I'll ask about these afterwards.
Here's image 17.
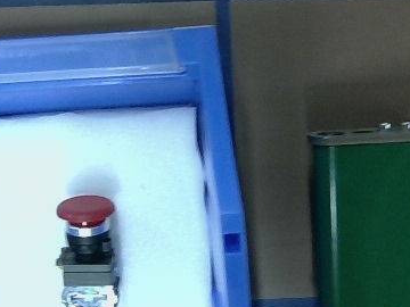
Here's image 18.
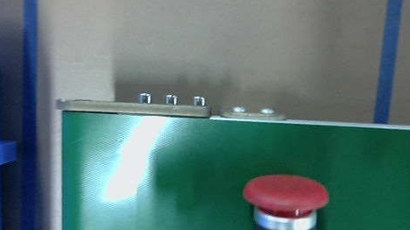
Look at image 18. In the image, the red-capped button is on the right.
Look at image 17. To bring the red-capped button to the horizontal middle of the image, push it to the right.
